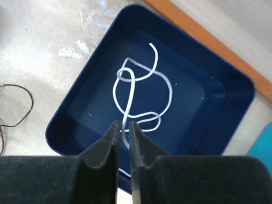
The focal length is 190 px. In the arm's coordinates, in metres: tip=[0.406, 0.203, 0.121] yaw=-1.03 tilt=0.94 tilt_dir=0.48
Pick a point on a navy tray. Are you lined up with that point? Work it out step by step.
Navy tray: pixel (70, 110)
Going straight down, the gripper lands at: (118, 119)
Offset right in the image ≈ -0.064 m
Offset up in the image ≈ 0.012 m
Image right, in the arm's axes = (cos(yaw), sin(yaw)) = (cos(-1.03), sin(-1.03)) = (0.515, -0.857)
Image up, in the arm's axes = (-sin(yaw), cos(yaw)) = (0.857, 0.515)
Move = offset right × image right + offset up × image up = -0.064 × (0.515, -0.857) + 0.012 × (0.857, 0.515) = (-0.023, 0.061) m
Goal = tip + move = (0.406, 0.203) + (-0.023, 0.061) = (0.383, 0.264) m
Length of the move = √((-0.023)² + 0.061²) = 0.065 m
Lined up (within 0.02 m)? 0.065 ≥ 0.02, so no
